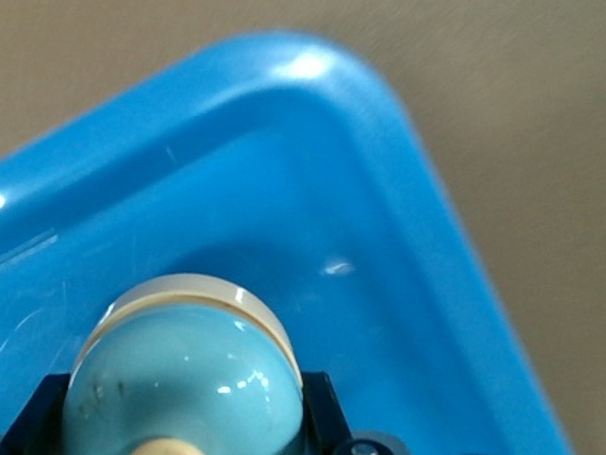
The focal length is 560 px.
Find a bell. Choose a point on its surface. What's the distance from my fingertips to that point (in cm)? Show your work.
Where the fingertips would meet: at (185, 396), depth ≈ 16.4 cm
Bell: at (183, 415), depth ≈ 11.9 cm
Ahead = object depth - fingertip depth = 11.9 - 16.4 = -4.5 cm
Right of the fingertips ≈ 0.2 cm
Down from the fingertips ≈ -1.2 cm
Distance = √(ahead² + right² + down²) = √((-4.5)² + 0.2² + (-1.2)²) = 4.7 cm
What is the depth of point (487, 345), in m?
0.141
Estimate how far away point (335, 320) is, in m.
0.173
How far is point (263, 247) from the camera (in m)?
0.171
